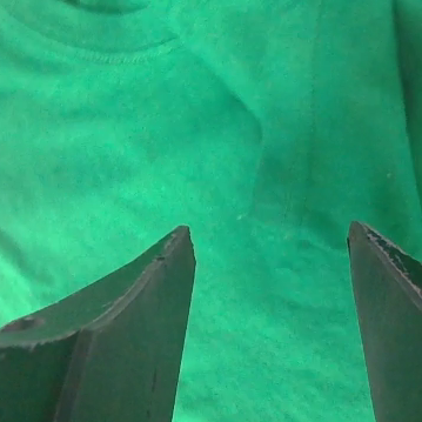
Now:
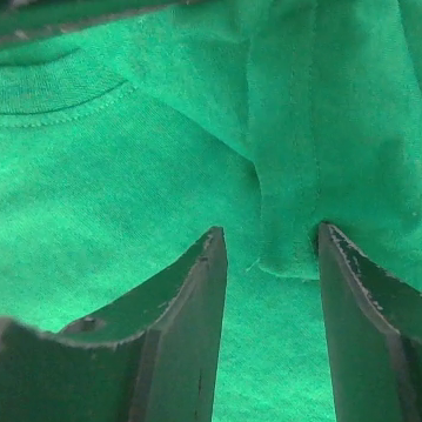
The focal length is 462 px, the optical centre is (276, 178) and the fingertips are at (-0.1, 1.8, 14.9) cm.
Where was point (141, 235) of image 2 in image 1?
[159, 162]
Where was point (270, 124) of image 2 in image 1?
[277, 91]
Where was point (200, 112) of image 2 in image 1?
[224, 70]
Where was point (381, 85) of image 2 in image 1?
[371, 72]
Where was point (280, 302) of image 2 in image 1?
[256, 246]
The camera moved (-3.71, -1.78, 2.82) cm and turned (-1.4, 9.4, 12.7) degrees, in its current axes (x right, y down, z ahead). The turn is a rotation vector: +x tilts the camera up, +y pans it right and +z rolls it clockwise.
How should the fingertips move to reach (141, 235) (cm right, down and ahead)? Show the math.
Same point in image 1: (159, 162)
Lens distortion: small
Without the rotation = (159, 162) rotated by (1.4, -9.4, -12.7) degrees = (73, 186)
Shift in x = 73 - 141 = -68 px
Pixels from centre = 73 - 276 = -203 px
Depth = (focal length * move right - pixels from centre * move ahead) / shift = (462 * (-3.71) - (-203) * 2.82) / (-68) = (-1714.02 - (-572.46)) / (-68) = -1141.56 / (-68) = 16.8 cm
Right of the camera = (x - centre x) * depth / focal length = (141 - 276) * 16.8 / 462 = -4.9 cm
Down from the camera = (y - centre y) * depth / focal length = (235 - 178) * 16.8 / 462 = 2.1 cm
From the fingertips = (right, down, depth) - fingertips = (-4.9, 2.1, 16.8) - (-0.1, 1.8, 14.9) = (-4.8, 0.3, 1.9) cm
Would the fingertips close on that exact spot? maybe
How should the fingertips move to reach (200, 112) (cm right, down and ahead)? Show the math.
Same point in image 1: (224, 70)
Lens distortion: small
Without the rotation = (224, 70) rotated by (1.4, -9.4, -12.7) degrees = (120, 77)
Shift in x = 120 - 200 = -80 px
Pixels from centre = 120 - 276 = -156 px
Depth = (focal length * move right - pixels from centre * move ahead) / shift = (462 * (-3.71) - (-156) * 2.82) / (-80) = (-1714.02 - (-439.92)) / (-80) = -1274.1 / (-80) = 15.9 cm
Right of the camera = (x - centre x) * depth / focal length = (200 - 276) * 15.9 / 462 = -2.6 cm
Down from the camera = (y - centre y) * depth / focal length = (112 - 178) * 15.9 / 462 = -2.3 cm
From the fingertips = (right, down, depth) - fingertips = (-2.6, -2.3, 15.9) - (-0.1, 1.8, 14.9) = (-2.5, -4.1, 1.0) cm
Would the fingertips close on that exact spot? no
